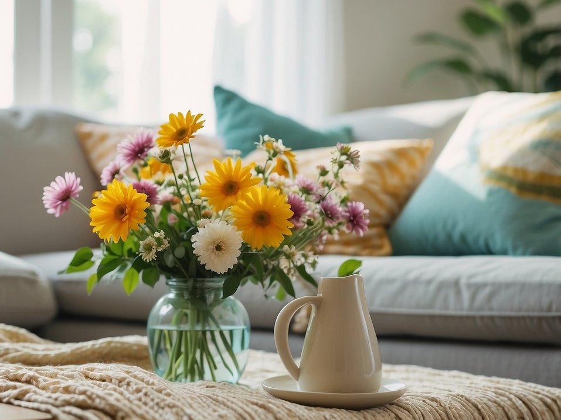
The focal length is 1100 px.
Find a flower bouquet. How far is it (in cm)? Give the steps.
Pixel: (207, 236)
Endpoints: (71, 262), (367, 211)
Apparent size = √((367 − 71)² + (262 − 211)²) = 300 px
Physical size ≈ 40.0 cm
Distance = focal length × physical size / apparent size = 1100 × 40.0 / 300 = 146.7 cm
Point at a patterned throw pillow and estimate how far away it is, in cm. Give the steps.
Pixel: (370, 187)
Endpoints: (244, 161), (420, 174)
Apparent size = √((420 − 244)² + (174 − 161)²) = 176 px
Physical size ≈ 36.0 cm
Distance = focal length × physical size / apparent size = 1100 × 36.0 / 176 = 225.0 cm
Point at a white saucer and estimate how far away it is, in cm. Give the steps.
Pixel: (333, 399)
Endpoints: (262, 387), (399, 397)
Apparent size = √((399 − 262)² + (397 − 387)²) = 137 px
Physical size ≈ 16.9 cm
Distance = focal length × physical size / apparent size = 1100 × 16.9 / 137 = 135.7 cm
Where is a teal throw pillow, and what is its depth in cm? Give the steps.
Pixel: (266, 123)
Endpoints: (216, 113), (350, 141)
Apparent size = √((350 − 216)² + (141 − 113)²) = 137 px
Physical size ≈ 30.5 cm
Distance = focal length × physical size / apparent size = 1100 × 30.5 / 137 = 244.9 cm
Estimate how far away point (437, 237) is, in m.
2.11
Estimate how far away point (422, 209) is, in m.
2.15
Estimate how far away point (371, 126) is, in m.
2.55
